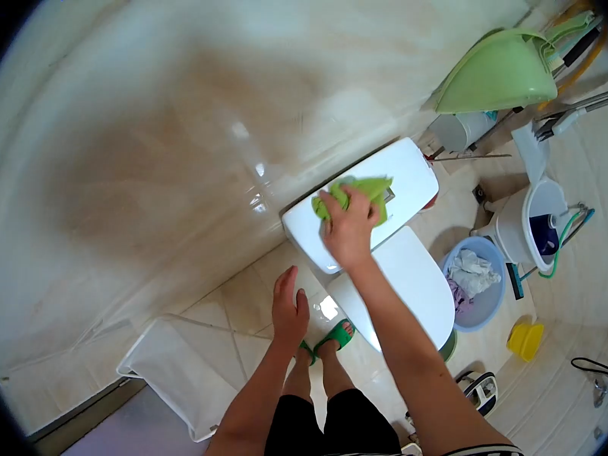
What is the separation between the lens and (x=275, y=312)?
0.397 metres

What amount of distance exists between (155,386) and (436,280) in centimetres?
106.7

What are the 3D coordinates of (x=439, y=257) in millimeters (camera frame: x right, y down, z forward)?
(743, 163, 1126)

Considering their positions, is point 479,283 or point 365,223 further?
point 479,283

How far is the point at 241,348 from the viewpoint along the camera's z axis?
0.982 m

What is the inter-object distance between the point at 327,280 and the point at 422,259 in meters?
0.314

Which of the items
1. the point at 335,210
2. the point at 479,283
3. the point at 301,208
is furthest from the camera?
the point at 479,283

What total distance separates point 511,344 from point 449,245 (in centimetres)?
110.4

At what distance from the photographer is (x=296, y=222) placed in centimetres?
43.9

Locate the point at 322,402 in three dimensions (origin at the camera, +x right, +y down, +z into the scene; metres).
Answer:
(0.055, 0.610, 0.647)

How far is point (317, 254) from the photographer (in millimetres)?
439

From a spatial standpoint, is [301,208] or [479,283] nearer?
[301,208]

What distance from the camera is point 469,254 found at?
104.9cm

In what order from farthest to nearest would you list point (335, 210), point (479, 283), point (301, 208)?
point (479, 283)
point (301, 208)
point (335, 210)

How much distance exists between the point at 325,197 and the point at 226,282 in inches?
31.47

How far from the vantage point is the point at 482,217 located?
119.1 centimetres

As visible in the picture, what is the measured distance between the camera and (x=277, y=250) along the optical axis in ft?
3.521

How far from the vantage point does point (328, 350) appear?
3.326 ft

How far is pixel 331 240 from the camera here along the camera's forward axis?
396 millimetres

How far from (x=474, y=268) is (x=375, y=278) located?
3.185ft

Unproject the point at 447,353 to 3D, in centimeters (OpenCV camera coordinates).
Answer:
(85.7, 76.2, 107.1)

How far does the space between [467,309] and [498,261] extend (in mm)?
329
